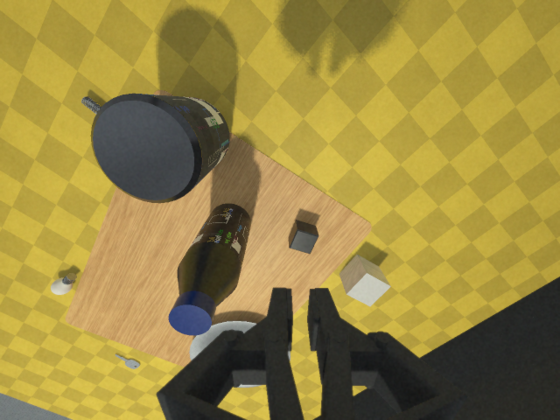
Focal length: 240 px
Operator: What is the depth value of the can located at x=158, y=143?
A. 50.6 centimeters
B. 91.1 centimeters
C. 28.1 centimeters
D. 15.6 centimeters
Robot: D
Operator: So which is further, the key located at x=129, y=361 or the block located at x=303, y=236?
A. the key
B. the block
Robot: A
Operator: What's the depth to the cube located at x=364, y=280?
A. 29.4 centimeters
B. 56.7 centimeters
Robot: A
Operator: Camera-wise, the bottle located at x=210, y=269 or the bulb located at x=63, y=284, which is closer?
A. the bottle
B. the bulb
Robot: A
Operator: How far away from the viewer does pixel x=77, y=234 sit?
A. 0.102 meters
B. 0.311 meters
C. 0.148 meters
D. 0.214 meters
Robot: B
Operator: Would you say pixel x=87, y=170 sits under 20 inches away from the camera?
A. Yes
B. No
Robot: A
